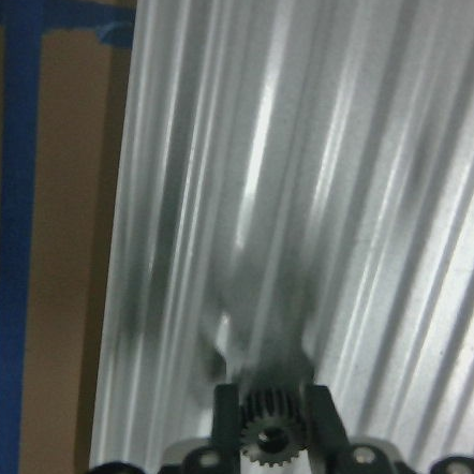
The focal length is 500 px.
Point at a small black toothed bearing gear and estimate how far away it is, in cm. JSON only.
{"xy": [273, 429], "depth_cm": 15.3}
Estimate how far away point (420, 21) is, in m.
0.127
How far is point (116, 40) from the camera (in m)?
0.132
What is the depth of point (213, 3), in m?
0.127
